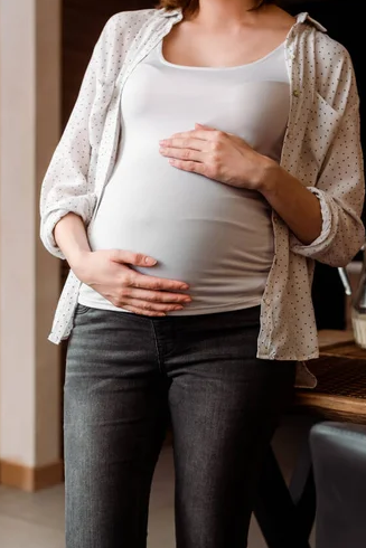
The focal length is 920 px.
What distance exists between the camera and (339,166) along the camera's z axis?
135 centimetres

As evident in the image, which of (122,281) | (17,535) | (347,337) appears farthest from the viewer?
(17,535)

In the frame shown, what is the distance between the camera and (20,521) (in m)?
2.99

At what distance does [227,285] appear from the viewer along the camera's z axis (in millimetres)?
1246

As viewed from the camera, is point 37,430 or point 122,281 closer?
point 122,281

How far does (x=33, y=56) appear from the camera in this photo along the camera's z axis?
3.24 m

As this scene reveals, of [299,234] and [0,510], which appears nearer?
[299,234]

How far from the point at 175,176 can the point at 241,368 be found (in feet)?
0.91

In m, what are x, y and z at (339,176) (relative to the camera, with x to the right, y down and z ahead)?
(0.23, -0.14, 1.35)

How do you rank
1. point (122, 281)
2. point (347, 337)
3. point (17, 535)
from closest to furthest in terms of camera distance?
point (122, 281)
point (347, 337)
point (17, 535)

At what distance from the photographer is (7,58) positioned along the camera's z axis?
3307 mm

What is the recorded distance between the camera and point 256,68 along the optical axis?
132cm

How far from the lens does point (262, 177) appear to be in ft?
4.00

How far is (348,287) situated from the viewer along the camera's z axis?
192 cm

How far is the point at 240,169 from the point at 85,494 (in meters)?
0.48

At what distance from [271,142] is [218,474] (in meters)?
0.47

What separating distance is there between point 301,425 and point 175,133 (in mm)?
2918

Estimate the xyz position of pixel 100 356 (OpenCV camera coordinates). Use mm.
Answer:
(-113, 112, 1242)

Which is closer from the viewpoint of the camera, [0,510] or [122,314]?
[122,314]

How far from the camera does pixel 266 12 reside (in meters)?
1.42

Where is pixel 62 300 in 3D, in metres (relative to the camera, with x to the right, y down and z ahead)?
(-0.18, 0.04, 1.35)

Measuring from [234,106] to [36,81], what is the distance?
2.10 meters

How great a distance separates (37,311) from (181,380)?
212cm
